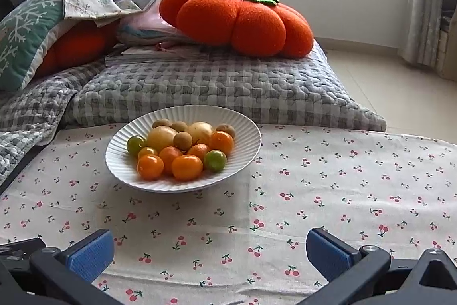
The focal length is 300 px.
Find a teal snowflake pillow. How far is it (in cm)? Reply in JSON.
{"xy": [4, 64], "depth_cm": 52.7}
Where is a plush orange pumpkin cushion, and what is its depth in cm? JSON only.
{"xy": [246, 19], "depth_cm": 53.5}
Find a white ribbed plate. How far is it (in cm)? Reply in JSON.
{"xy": [120, 163], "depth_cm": 38.2}
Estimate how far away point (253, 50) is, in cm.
56.6
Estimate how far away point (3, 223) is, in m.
0.346
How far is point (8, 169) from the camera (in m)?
0.403
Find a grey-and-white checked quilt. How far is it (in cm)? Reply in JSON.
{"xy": [291, 91], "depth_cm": 49.0}
